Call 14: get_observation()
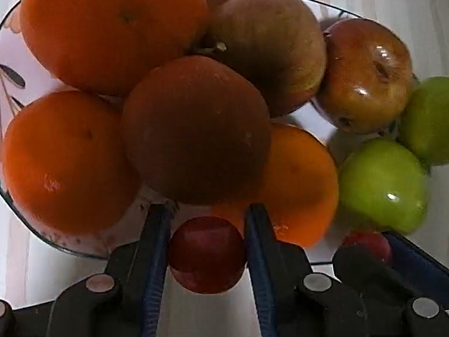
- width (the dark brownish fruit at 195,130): 5.1 centimetres
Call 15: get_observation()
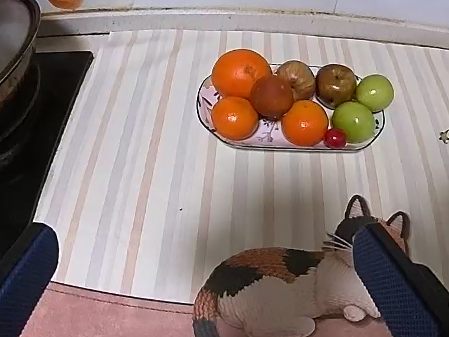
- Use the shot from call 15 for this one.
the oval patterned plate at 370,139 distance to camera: 45.8 centimetres
